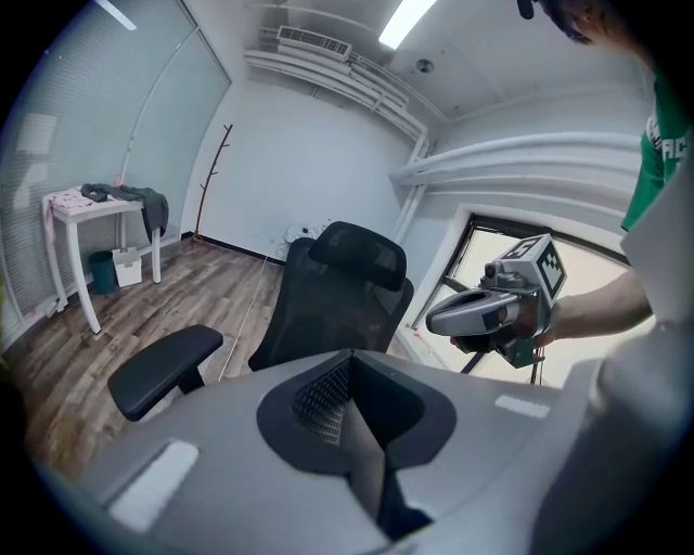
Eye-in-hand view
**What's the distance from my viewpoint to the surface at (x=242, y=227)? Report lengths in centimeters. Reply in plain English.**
The range from the camera to the surface at (x=242, y=227) is 211.8 centimeters.

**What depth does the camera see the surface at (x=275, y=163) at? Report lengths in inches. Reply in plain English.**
The camera sees the surface at (x=275, y=163) at a depth of 75.1 inches.

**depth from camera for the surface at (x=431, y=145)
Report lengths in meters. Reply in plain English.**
From the lens, the surface at (x=431, y=145) is about 2.025 meters away.

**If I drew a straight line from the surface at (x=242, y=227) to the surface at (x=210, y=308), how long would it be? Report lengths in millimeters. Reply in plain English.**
The vector from the surface at (x=242, y=227) to the surface at (x=210, y=308) has a length of 1467 millimeters.

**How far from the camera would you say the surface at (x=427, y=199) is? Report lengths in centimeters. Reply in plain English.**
In this image, the depth of the surface at (x=427, y=199) is roughly 217.6 centimeters.

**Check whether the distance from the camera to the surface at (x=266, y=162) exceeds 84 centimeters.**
yes

